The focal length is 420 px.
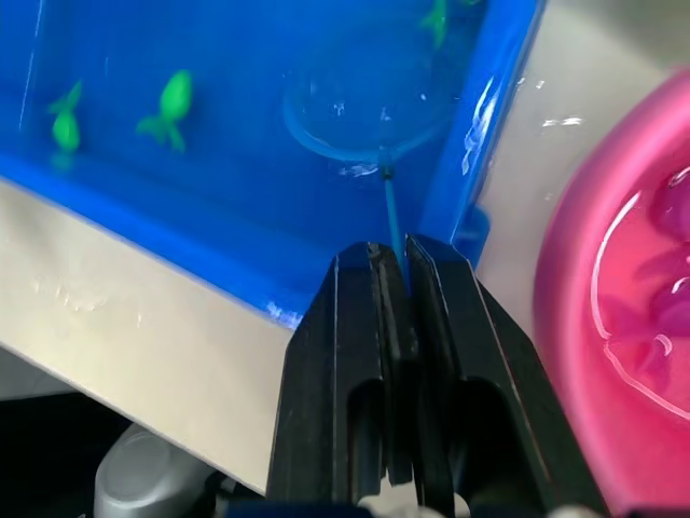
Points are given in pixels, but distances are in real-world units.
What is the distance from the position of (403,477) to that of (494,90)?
0.275 feet

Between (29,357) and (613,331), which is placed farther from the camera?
(29,357)

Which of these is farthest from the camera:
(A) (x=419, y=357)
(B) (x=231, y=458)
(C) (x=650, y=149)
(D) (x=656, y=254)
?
(B) (x=231, y=458)

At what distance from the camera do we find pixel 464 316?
64 millimetres

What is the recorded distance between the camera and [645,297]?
14.5 centimetres

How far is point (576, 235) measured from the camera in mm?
96

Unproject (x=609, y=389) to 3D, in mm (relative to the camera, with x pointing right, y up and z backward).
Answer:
(86, -43, -135)

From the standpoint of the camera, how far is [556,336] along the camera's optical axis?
0.334 feet

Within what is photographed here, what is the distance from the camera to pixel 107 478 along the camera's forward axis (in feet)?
1.139

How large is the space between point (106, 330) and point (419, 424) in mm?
267

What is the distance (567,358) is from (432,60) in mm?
119

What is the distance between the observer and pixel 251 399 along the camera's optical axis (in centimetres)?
22.6

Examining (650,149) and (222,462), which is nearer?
(650,149)

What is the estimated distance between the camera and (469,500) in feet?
0.202

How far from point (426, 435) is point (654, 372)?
126mm

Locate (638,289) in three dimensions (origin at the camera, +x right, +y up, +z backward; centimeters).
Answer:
(10.3, -1.2, -14.6)

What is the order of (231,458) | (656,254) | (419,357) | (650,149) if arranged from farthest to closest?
(231,458) → (656,254) → (650,149) → (419,357)

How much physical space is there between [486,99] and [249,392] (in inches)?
7.43

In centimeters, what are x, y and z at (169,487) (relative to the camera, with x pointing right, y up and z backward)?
(-13.7, -18.1, -32.7)

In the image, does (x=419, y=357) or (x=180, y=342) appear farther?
(x=180, y=342)

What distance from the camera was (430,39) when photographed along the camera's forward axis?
0.163 metres

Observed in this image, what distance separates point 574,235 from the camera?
0.316 ft

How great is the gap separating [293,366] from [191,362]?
0.203 metres
